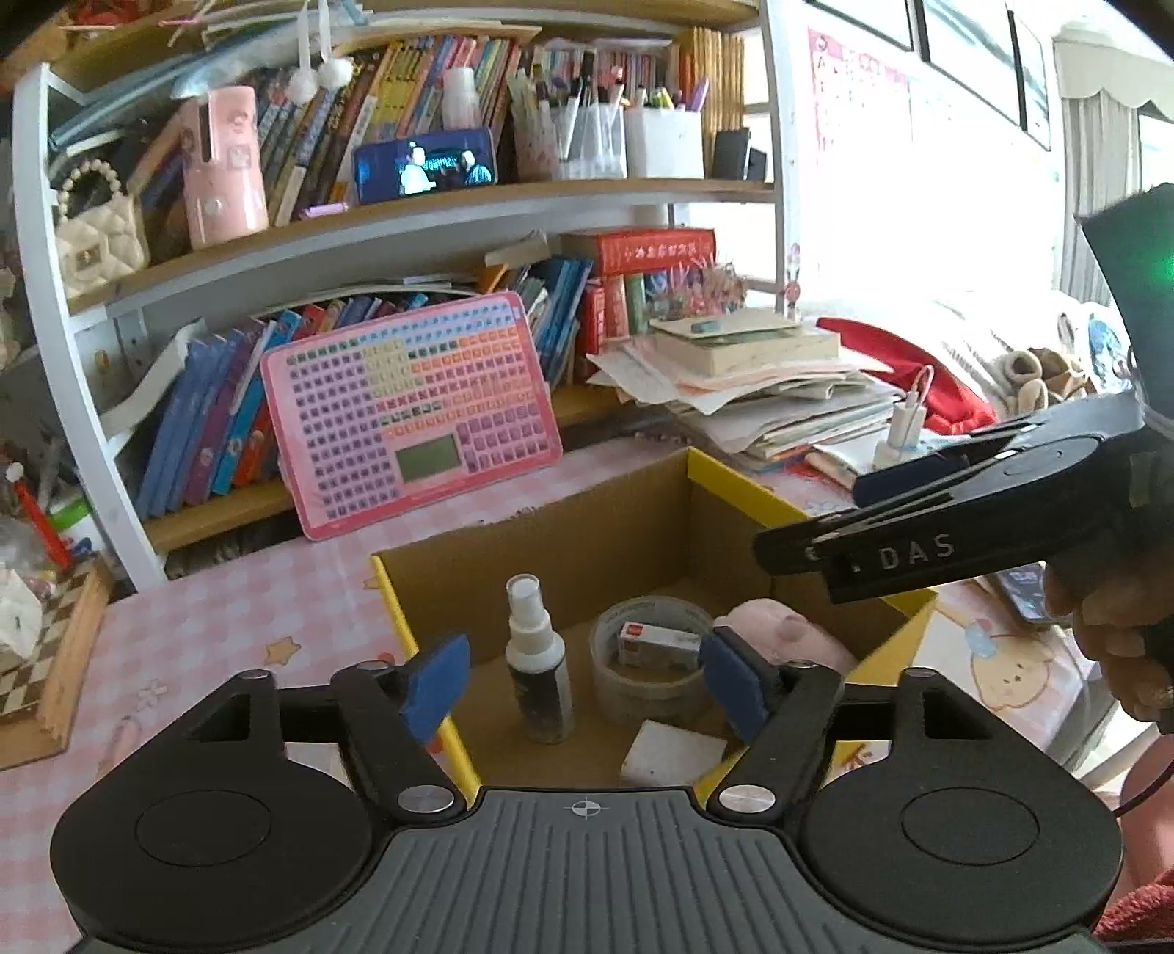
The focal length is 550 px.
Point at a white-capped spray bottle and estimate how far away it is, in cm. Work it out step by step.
Location: (536, 654)
Opposite edges: (508, 662), (565, 655)
Size in the image = √((565 - 508)² + (662 - 655)²) = 57 px
Actual size ≈ 3.1 cm
Depth = focal length · actual size / size in the image = 550 · 3.1 / 57 = 29.9 cm
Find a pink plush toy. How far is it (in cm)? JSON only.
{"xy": [772, 627], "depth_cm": 25.4}
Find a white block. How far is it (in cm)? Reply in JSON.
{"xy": [666, 753], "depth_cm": 28.0}
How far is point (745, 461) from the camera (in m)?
0.617
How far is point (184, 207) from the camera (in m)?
0.399
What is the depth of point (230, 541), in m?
0.555
